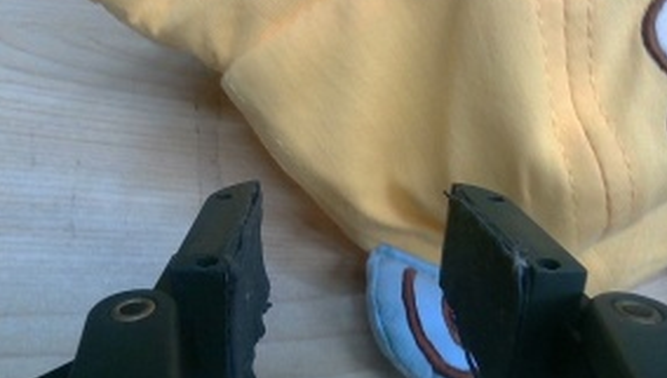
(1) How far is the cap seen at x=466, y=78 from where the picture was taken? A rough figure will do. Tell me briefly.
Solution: The cap seen at x=466, y=78 has a depth from the camera of 0.12 meters.
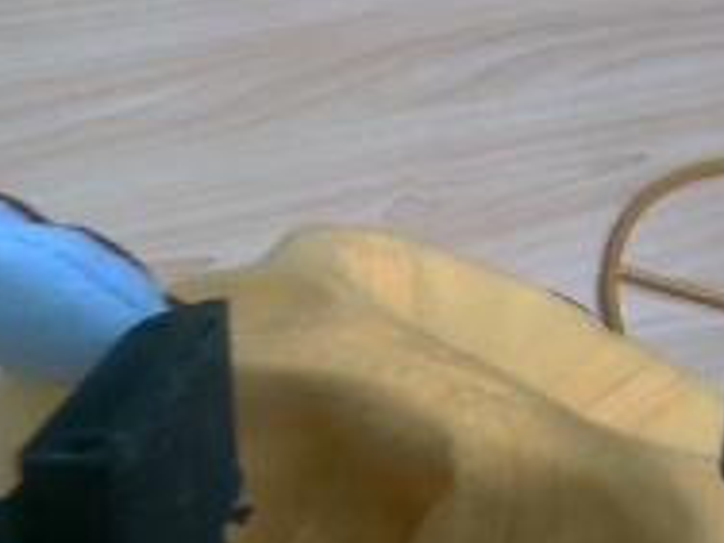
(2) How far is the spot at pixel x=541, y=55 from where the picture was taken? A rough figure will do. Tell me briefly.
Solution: The spot at pixel x=541, y=55 has a depth from the camera of 0.36 meters.
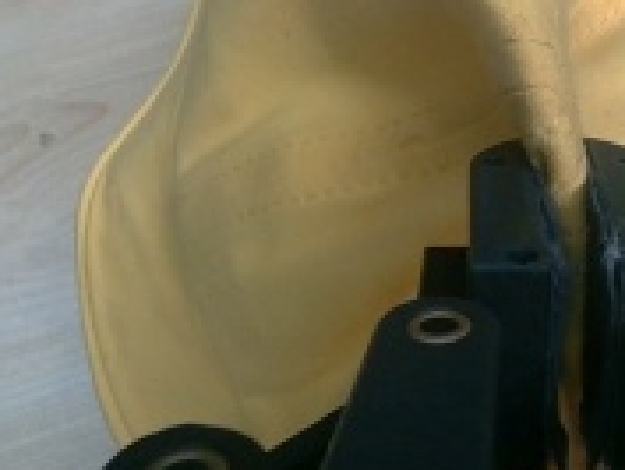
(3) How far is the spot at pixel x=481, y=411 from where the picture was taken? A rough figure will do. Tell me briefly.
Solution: The spot at pixel x=481, y=411 has a depth from the camera of 0.06 meters.
